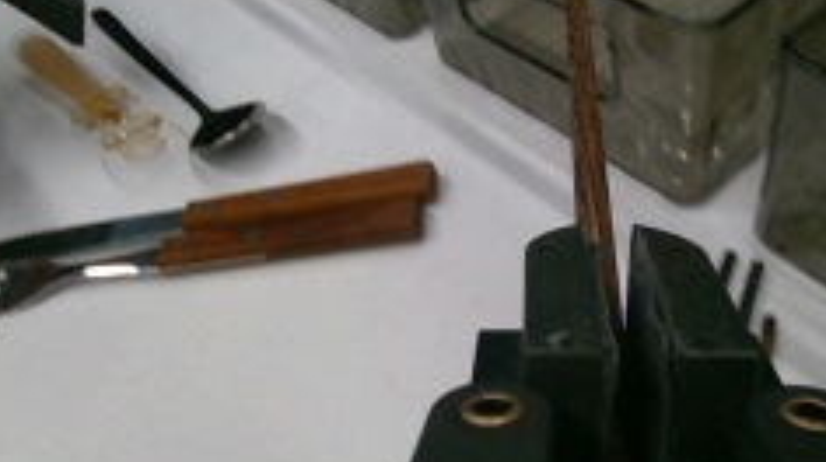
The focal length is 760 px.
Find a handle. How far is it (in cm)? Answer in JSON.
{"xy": [376, 222], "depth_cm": 27.3}
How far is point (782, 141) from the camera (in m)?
0.22
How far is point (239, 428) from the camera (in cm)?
23.4
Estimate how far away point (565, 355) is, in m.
0.07
